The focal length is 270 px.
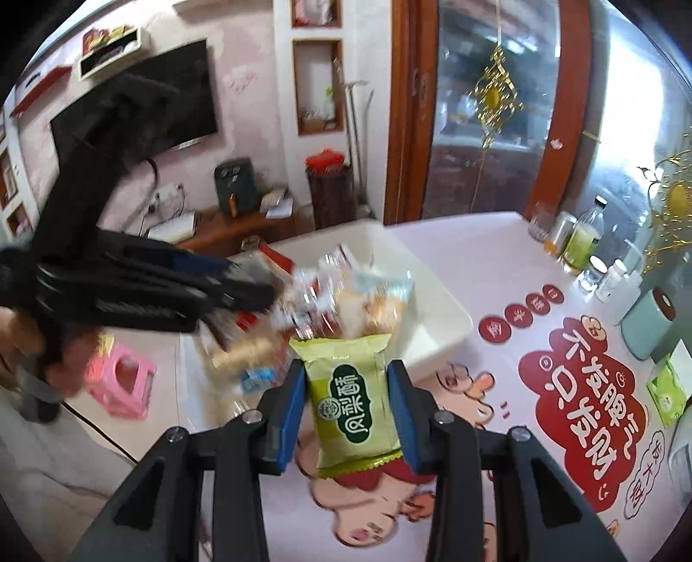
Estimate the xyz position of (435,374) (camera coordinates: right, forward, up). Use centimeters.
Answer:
(11.6, 32.4, -10.1)

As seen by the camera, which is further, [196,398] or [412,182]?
[412,182]

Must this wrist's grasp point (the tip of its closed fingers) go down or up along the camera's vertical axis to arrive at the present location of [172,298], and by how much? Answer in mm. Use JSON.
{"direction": "up", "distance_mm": 36}

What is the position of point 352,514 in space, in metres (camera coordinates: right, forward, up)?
(0.005, 0.208, -0.227)

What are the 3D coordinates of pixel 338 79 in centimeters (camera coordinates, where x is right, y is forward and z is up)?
(-5.2, 116.6, 128.3)

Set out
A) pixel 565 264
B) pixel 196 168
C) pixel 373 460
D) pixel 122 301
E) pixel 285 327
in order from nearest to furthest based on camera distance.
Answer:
1. pixel 122 301
2. pixel 373 460
3. pixel 285 327
4. pixel 565 264
5. pixel 196 168

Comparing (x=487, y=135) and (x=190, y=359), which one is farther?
(x=487, y=135)

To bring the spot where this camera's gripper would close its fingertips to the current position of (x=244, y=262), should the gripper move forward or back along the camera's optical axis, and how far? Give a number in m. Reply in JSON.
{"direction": "forward", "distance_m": 0.051}

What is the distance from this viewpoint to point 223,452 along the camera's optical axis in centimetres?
6.2

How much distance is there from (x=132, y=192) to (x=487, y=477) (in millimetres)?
1944

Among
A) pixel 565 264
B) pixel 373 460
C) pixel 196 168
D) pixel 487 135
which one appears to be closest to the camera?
pixel 373 460

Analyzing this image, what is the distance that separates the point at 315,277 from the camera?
0.381 meters

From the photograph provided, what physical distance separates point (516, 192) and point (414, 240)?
1602 mm

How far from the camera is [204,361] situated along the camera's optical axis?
290 mm

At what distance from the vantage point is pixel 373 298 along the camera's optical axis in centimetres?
33.9

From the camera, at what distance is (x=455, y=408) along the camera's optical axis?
289mm

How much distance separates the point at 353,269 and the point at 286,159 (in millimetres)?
1324

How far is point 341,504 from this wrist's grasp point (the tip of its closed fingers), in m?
0.202

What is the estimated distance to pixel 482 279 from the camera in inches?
17.53

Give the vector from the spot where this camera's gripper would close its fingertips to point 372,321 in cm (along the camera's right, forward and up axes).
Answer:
(3.0, 19.8, 0.6)

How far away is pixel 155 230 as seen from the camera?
1.269 m

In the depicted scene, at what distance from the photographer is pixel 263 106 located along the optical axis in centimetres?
116.2

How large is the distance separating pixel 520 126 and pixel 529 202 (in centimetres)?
120.6

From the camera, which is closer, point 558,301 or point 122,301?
point 122,301

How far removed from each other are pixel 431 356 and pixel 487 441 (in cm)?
18.4

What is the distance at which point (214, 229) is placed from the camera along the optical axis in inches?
50.23

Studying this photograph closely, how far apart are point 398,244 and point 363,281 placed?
7.9 centimetres
